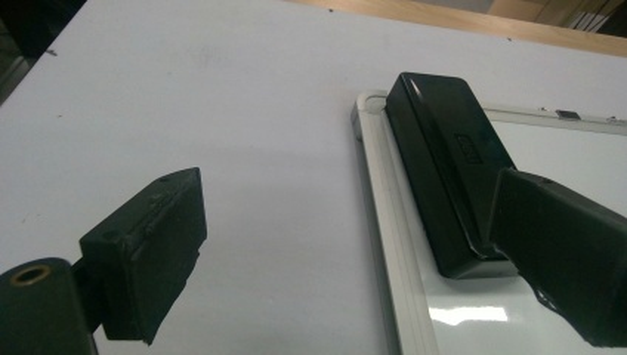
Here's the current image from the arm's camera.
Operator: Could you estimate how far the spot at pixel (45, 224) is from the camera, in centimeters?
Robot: I'd estimate 14.5 cm.
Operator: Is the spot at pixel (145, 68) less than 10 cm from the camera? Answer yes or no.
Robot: no
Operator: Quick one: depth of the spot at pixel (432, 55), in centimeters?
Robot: Approximately 30.0 cm.
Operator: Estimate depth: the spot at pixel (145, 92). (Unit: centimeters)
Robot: 20.5 cm.
